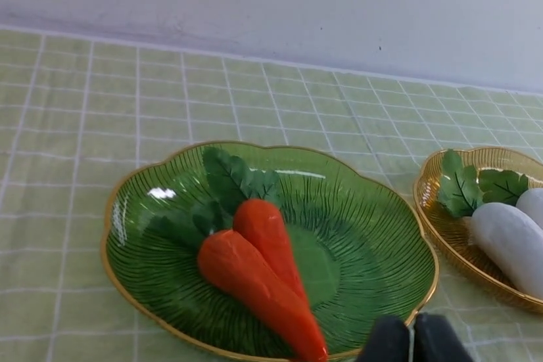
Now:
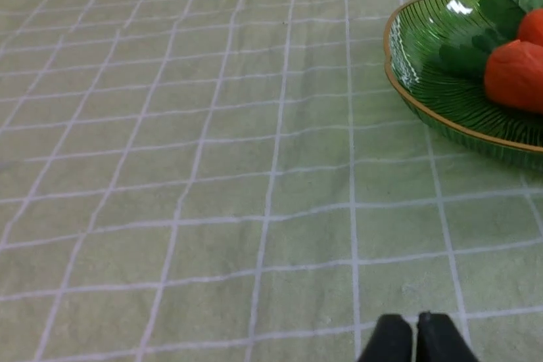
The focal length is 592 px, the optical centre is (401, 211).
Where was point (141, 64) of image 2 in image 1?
out of view
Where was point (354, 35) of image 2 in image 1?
[81, 179]
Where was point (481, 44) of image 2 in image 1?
[200, 224]
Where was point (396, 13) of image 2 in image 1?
[123, 182]
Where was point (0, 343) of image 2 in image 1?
out of view
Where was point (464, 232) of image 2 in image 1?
out of view
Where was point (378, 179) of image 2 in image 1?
[77, 354]
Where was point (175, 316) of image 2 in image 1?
out of view
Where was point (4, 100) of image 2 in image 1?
out of view
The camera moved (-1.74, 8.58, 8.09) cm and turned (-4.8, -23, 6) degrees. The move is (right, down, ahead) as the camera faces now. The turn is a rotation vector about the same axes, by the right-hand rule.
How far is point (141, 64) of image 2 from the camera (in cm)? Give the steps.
In image 1: out of view, so can't triangulate
Depth by eye ≈ 45.8 cm
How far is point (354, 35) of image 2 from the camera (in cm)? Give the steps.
In image 1: (81, 179)
Lens distortion: small
Without the rotation = (81, 179) rotated by (4.8, 23, -6) degrees = (340, 153)
Shift in y = 153 − 35 = 118 px
Pixels from centre = 153 − 211 = -58 px
Depth = (focal length × move down − pixels from centre × move ahead) / shift = (592 × 8.58 − (-58) × 8.09) / 118 = (5079.36 − (-469.22)) / 118 = 5548.58 / 118 = 47.0 cm
